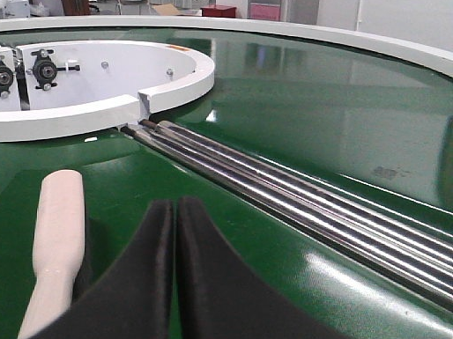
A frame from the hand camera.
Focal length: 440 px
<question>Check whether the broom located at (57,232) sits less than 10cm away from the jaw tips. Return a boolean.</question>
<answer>False</answer>
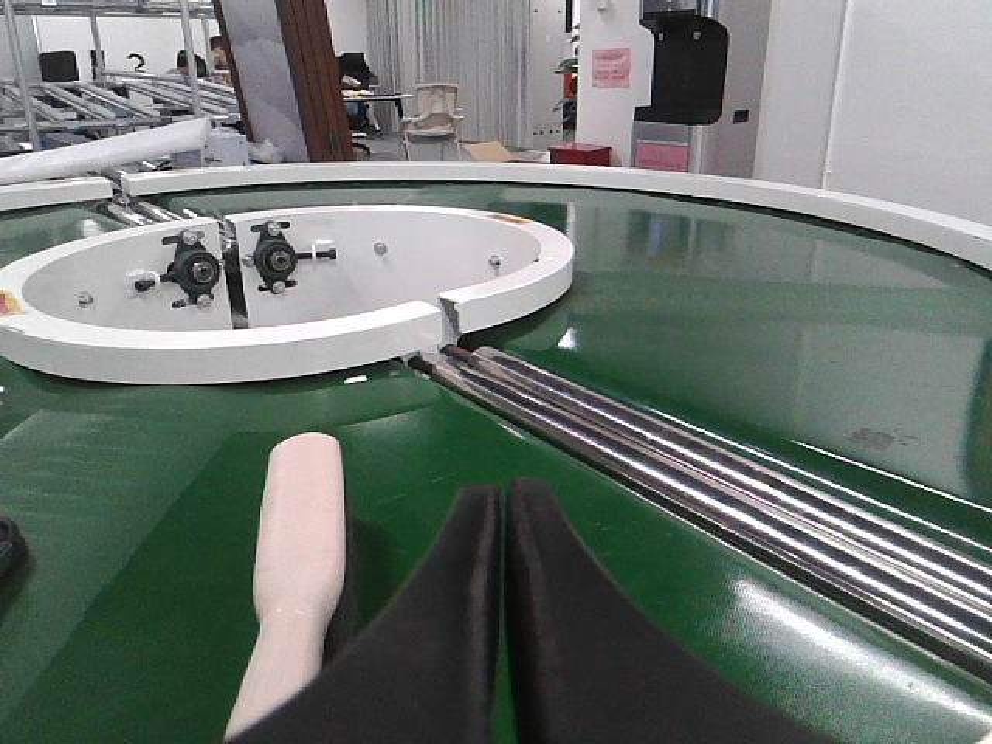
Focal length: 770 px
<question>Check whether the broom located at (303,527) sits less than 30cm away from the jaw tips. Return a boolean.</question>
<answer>True</answer>
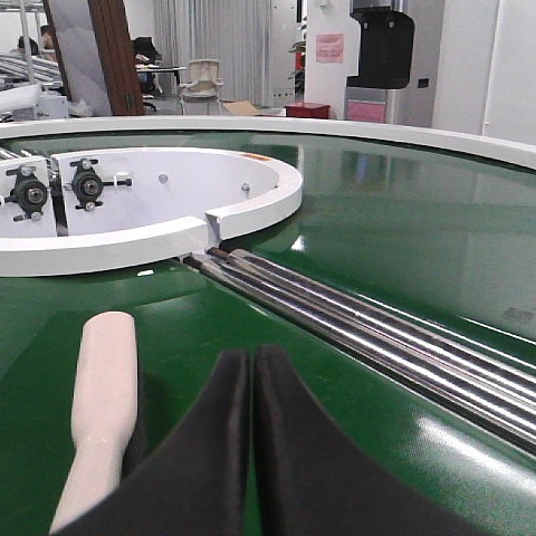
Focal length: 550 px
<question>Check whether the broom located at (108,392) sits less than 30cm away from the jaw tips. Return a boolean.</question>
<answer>True</answer>
